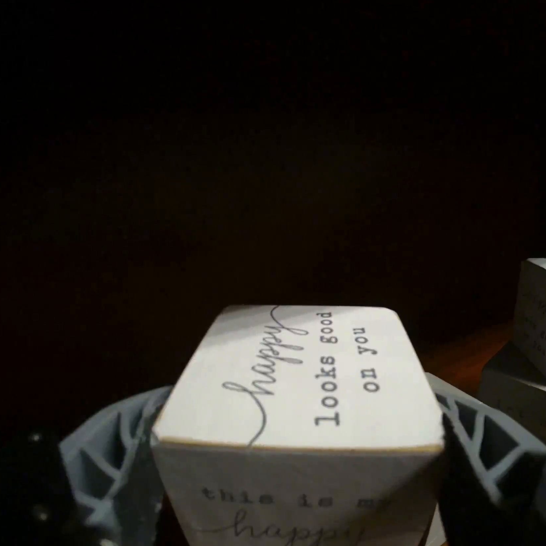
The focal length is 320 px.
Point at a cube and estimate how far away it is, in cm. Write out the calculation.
Location: (297, 432)
Opposite edges: (153, 440), (442, 443)
Apparent span = √((442 − 153)² + (443 − 440)²) = 289 px
Actual span ≈ 7.6 cm
Distance = focal length × actual span ÷ apparent span = 320 × 7.6 ÷ 289 = 8.4 cm
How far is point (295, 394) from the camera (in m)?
0.095
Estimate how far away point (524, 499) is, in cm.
6.0
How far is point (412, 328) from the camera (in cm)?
45.2
